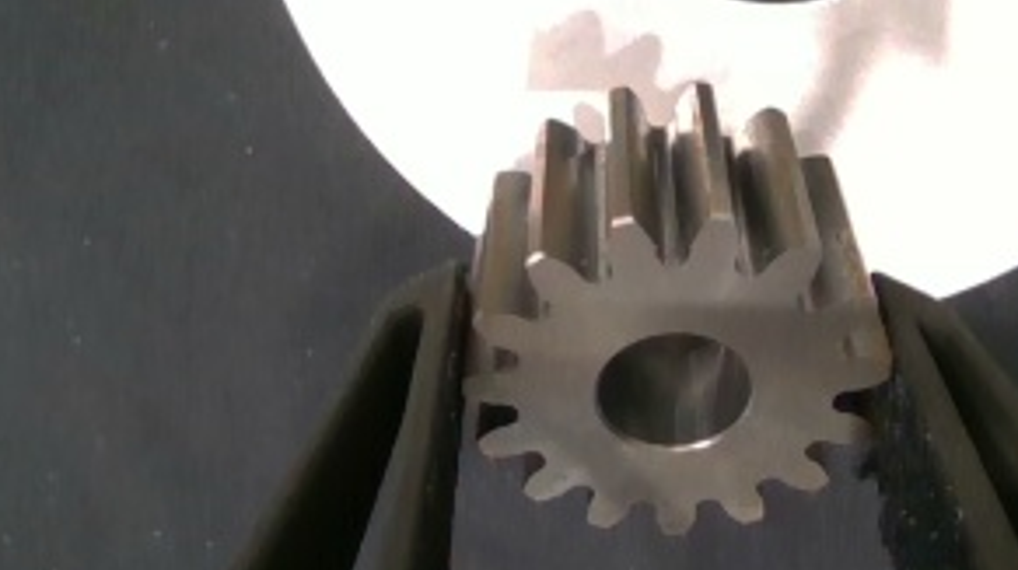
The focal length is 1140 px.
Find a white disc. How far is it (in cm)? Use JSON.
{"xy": [1012, 68], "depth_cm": 15.0}
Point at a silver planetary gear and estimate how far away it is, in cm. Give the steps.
Position in the image: (687, 414)
Endpoints: (608, 118), (713, 503)
Size in pixels = √((713 - 608)² + (503 - 118)²) = 399 px
True size ≈ 4.2 cm
Distance from the camera = focal length × true size / size in pixels = 1140 × 4.2 / 399 = 12.0 cm
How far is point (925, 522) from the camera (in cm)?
9.6
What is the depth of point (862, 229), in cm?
15.7
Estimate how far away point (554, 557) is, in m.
0.181
